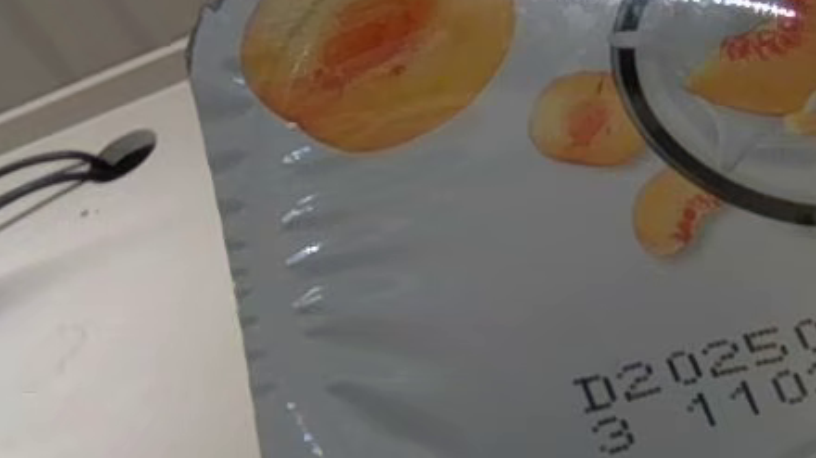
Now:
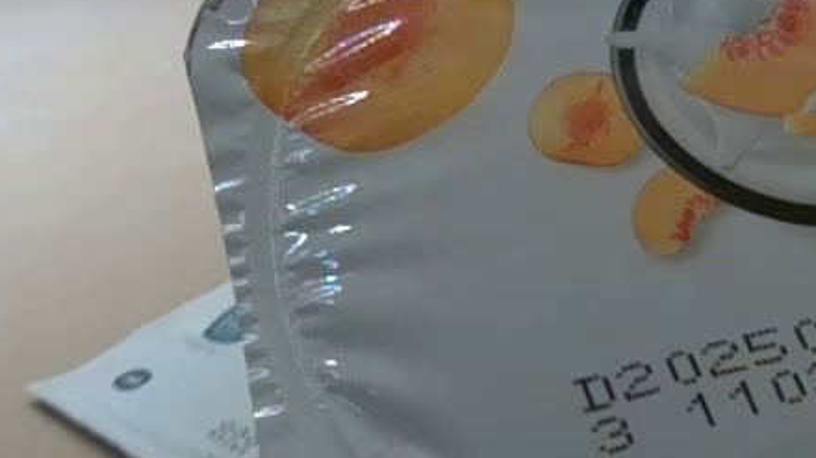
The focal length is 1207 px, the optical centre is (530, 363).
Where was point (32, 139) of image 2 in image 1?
[159, 412]
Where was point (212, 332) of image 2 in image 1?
out of view
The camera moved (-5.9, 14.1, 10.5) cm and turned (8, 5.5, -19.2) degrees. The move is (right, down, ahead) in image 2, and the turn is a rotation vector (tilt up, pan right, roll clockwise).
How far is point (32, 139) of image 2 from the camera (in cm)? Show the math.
In image 1: (159, 412)
Lens distortion: small
Corrected for the turn = (159, 412) rotated by (-8, -5.5, 19.2) degrees = (2, 433)
Shift in y = 433 - 139 = 294 px
Pixels from centre = 433 - 363 = 70 px
Depth = (focal length * move down - pixels from centre * move ahead) / shift = (1207 * 14.1 - 70 * 10.5) / 294 = (17018.7 - 735) / 294 = 16283.7 / 294 = 55.4 cm
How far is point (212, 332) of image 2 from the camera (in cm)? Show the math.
In image 1: out of view, so can't triangulate
Depth by eye ≈ 41.2 cm
